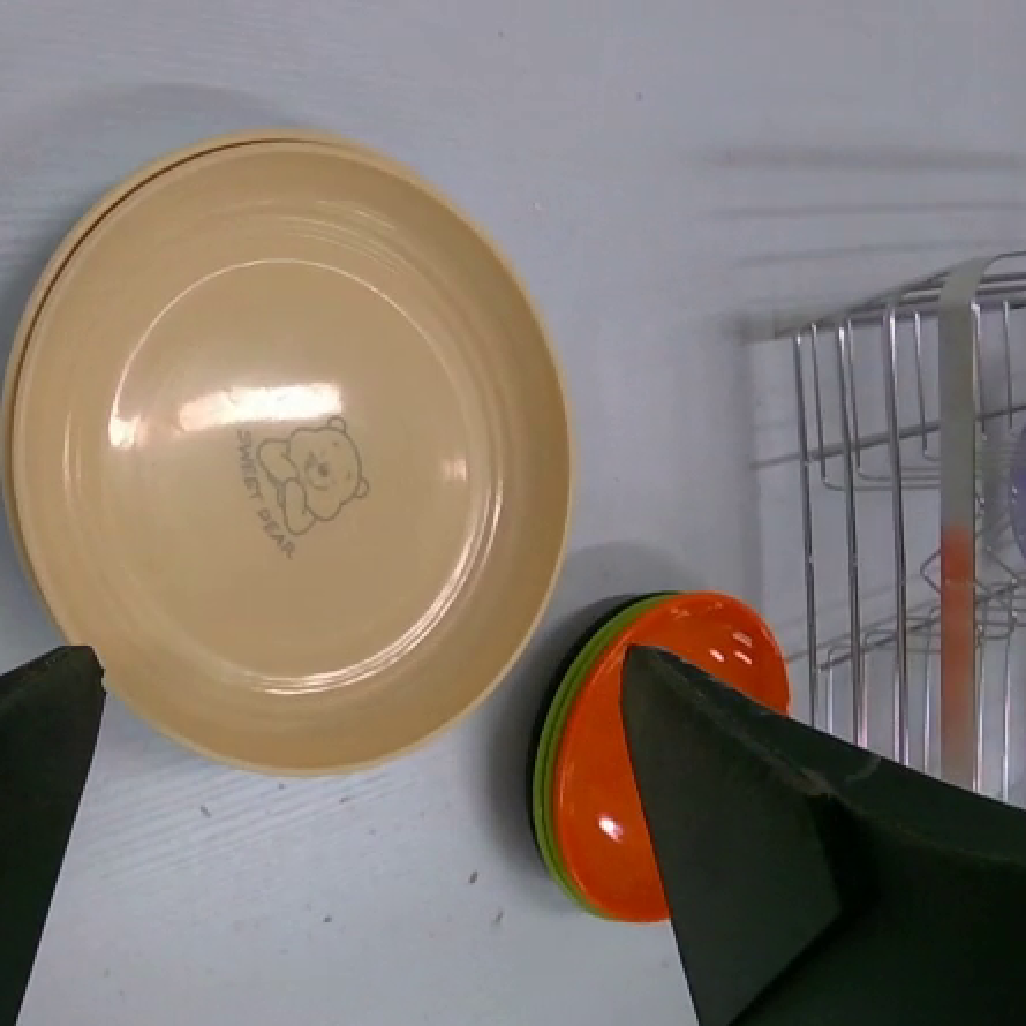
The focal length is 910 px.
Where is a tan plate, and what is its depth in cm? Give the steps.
Position in the image: (293, 439)
Edge pixels: (290, 144), (290, 771)
Apparent span = 771 - 144 = 627 px
True span ≈ 20.0 cm
Depth = focal length * true span / apparent span = 910 * 20.0 / 627 = 29.0 cm
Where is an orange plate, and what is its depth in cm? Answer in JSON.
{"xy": [708, 628], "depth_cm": 41.0}
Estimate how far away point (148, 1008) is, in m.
0.323
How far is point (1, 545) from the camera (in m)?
0.282
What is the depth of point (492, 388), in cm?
34.6
